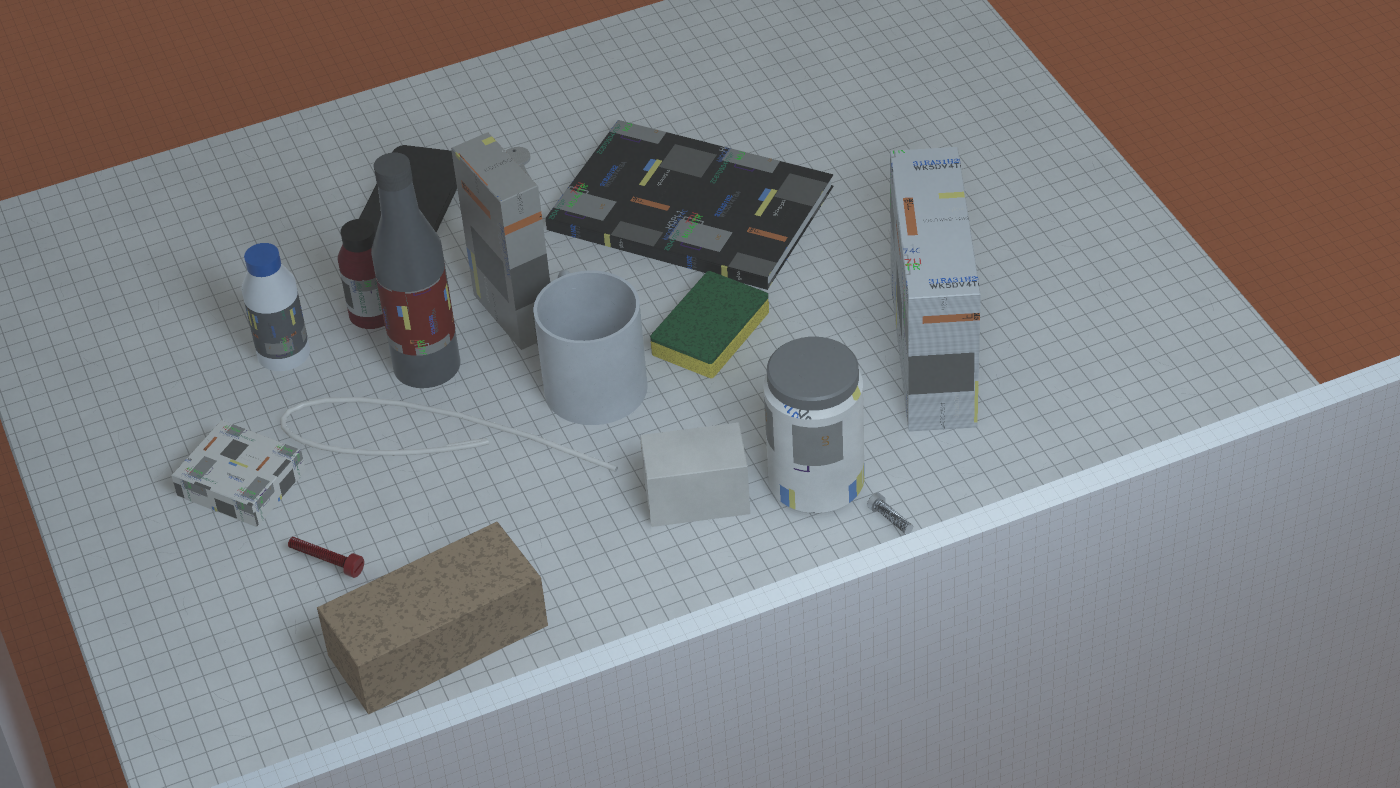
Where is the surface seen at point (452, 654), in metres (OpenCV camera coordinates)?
(-0.195, 0.205, 2.132)

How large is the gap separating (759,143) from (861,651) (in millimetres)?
875

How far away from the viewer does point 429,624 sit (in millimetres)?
2104

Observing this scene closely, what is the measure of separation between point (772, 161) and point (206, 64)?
1651 millimetres

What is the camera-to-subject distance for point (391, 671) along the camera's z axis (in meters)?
2.104

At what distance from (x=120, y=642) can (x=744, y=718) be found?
0.622 m

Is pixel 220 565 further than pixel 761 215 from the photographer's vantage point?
No

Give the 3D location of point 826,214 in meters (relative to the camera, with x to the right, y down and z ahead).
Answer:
(0.117, -0.166, 2.512)

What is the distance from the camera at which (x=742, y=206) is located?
250.4cm

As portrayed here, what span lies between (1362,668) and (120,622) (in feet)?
3.249

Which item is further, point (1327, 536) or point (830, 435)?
point (830, 435)

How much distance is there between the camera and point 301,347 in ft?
7.866

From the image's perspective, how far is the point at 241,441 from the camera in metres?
2.305

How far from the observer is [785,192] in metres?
2.515

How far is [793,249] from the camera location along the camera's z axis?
248.0 centimetres

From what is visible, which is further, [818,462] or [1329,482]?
[818,462]

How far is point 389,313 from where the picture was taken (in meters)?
2.325
